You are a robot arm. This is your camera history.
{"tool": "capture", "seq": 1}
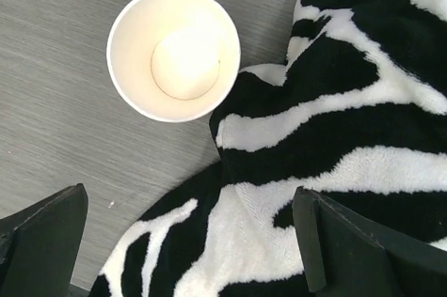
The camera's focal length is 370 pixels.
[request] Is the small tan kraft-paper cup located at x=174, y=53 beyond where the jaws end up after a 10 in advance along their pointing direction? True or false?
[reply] false
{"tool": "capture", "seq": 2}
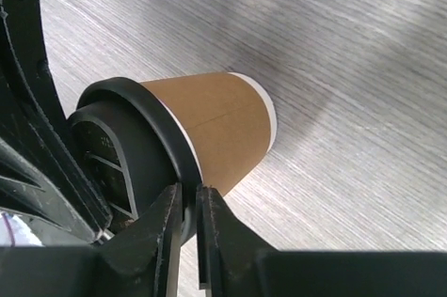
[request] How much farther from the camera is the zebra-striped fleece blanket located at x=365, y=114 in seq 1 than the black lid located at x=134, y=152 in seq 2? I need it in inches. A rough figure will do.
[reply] 2 in
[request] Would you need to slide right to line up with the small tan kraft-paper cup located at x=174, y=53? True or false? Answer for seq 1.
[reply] false
